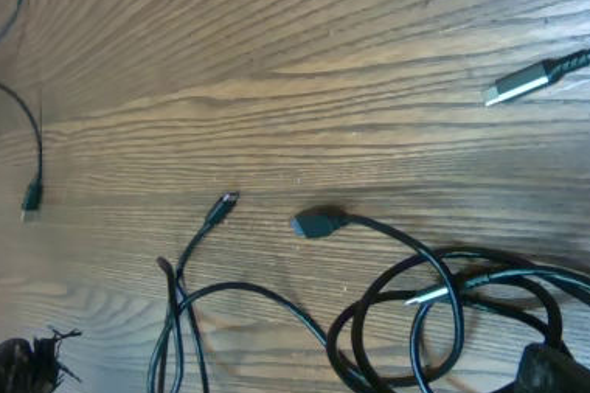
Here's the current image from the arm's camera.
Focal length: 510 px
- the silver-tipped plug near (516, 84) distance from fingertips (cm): 17.6
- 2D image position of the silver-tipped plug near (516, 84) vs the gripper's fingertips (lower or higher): higher
